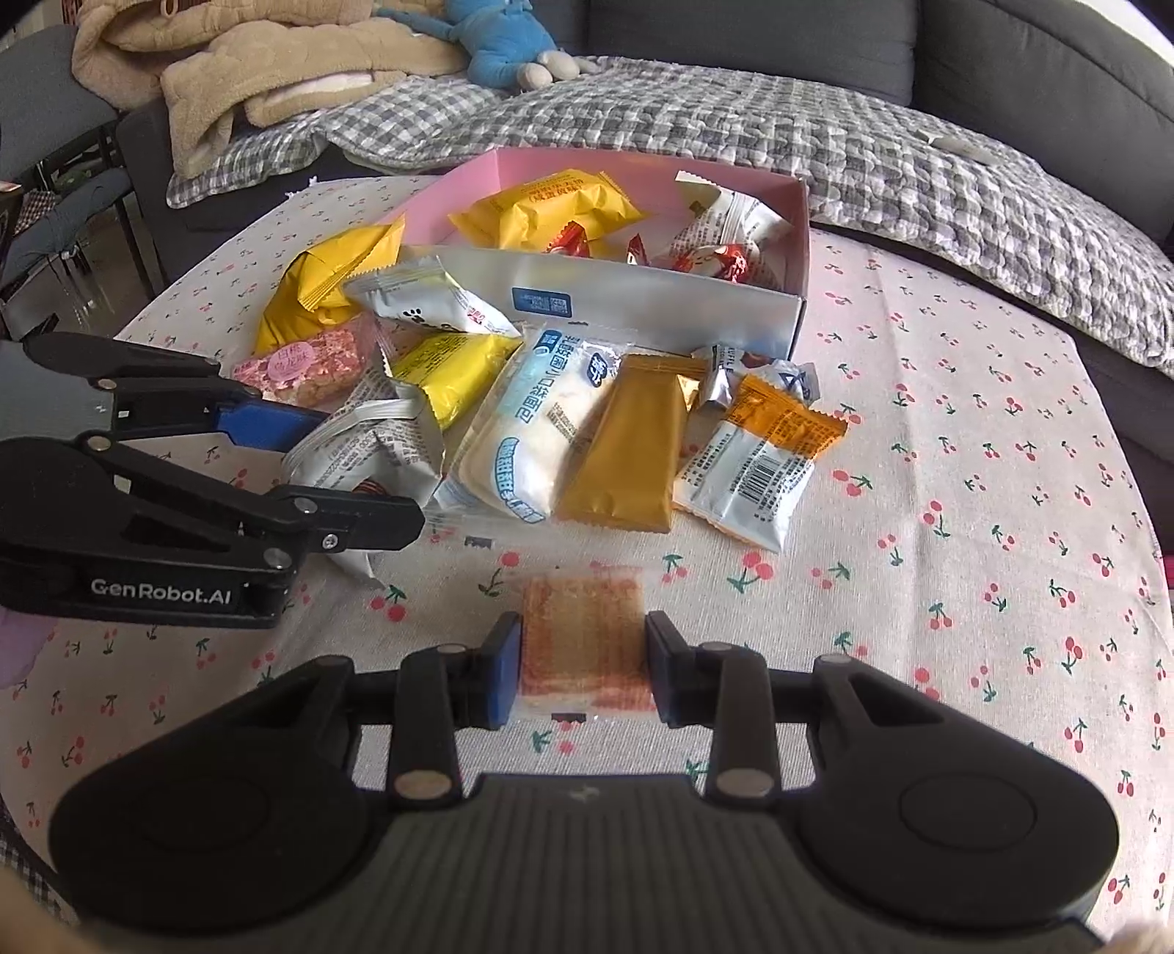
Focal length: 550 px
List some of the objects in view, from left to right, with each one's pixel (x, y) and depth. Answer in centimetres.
1. yellow snack packet: [309, 299], 21.7 cm
2. yellow snack packet: [455, 371], 22.1 cm
3. white bread packet: [513, 459], 18.7 cm
4. yellow snack packet: [529, 216], 29.7 cm
5. gold snack packet: [624, 479], 19.6 cm
6. pink box: [666, 310], 24.1 cm
7. yellow snack packet: [748, 480], 19.5 cm
8. checkered blanket: [971, 200], 31.2 cm

